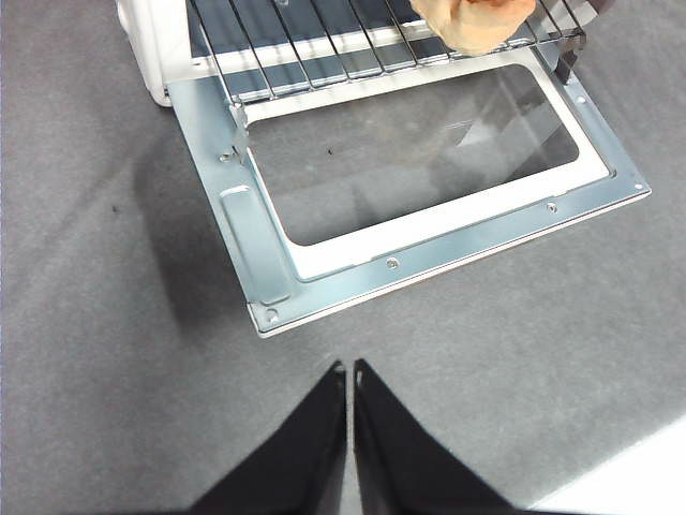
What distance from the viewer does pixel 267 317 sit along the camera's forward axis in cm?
24.7

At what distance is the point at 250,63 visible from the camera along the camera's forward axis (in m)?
0.305

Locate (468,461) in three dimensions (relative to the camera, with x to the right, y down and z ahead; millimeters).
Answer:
(70, 120, 288)

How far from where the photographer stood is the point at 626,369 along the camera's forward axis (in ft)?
1.098

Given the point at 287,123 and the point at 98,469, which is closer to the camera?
the point at 98,469

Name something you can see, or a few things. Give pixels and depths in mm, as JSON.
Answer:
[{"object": "bread", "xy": [471, 21], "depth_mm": 281}]

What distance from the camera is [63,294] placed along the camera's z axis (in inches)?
10.80

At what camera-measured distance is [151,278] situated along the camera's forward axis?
11.35 inches

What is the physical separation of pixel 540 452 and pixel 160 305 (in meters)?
0.245

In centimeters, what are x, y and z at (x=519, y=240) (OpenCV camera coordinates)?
(10.6, -1.1, 30.7)

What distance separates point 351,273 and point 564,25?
314 mm

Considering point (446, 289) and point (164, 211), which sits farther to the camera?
point (446, 289)

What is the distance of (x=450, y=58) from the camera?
346 millimetres

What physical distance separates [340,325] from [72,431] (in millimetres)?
153

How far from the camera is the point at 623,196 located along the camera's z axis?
33.7 centimetres

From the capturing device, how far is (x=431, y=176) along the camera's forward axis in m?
0.360

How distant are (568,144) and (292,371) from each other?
0.292 meters

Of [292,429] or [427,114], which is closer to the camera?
[292,429]
